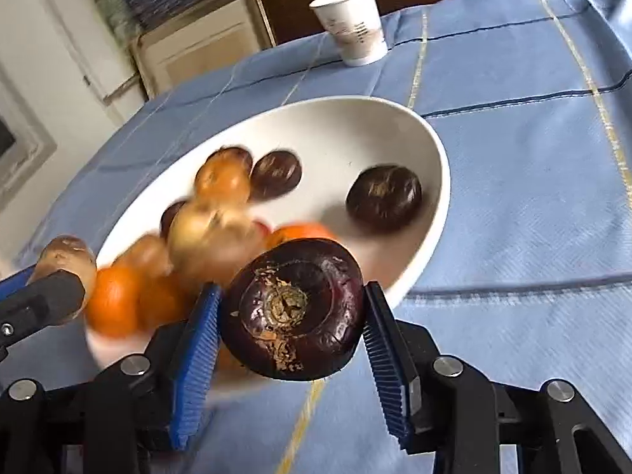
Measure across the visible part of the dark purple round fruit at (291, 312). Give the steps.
True size ≈ 4.2 cm
Opposite edges: (290, 241), (292, 381)
Size in pixels = √((292 - 290)² + (381 - 241)²) = 140 px
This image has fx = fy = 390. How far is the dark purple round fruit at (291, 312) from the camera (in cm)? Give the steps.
Depth = focal length × true size / size in pixels = 390 × 4.2 / 140 = 11.7 cm
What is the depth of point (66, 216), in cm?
48.1
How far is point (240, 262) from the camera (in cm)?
16.2
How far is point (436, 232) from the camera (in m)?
0.164
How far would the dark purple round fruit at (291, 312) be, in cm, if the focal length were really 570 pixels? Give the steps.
Depth = focal length × true size / size in pixels = 570 × 4.2 / 140 = 17.1 cm
